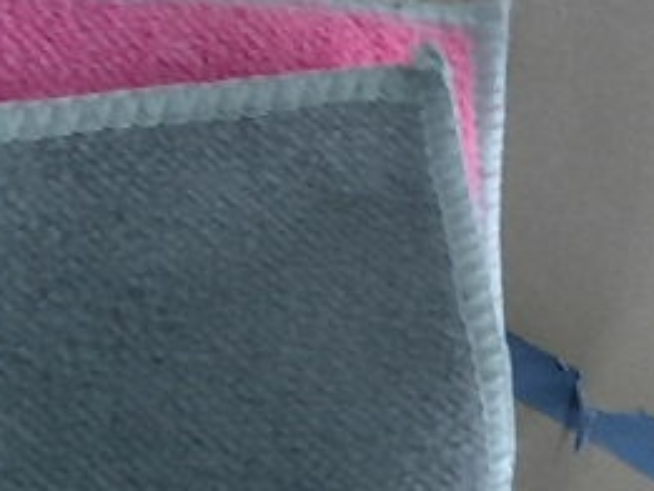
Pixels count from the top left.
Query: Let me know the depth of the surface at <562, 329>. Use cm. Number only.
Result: 20.8
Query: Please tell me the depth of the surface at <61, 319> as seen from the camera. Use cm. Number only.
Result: 17.6
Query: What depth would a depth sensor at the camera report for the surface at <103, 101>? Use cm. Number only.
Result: 17.7
